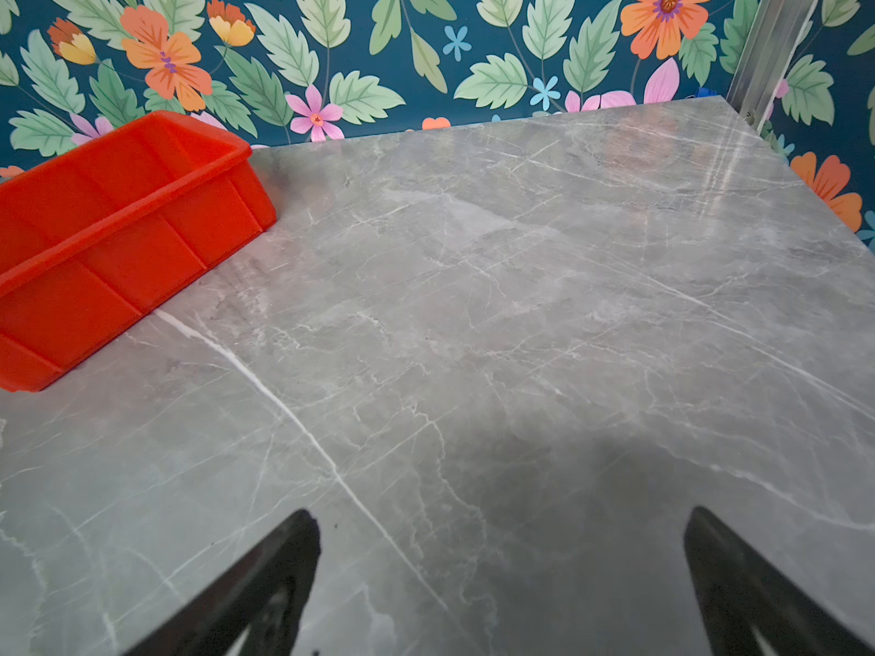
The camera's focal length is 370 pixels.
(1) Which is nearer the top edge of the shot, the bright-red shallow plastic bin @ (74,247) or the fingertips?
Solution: The bright-red shallow plastic bin @ (74,247).
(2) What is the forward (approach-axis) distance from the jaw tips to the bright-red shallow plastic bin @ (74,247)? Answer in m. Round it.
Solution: ~0.14 metres.
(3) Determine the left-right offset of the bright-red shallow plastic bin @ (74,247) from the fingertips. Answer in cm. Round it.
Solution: 23 centimetres to the left.
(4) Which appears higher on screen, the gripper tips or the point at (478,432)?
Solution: The point at (478,432).
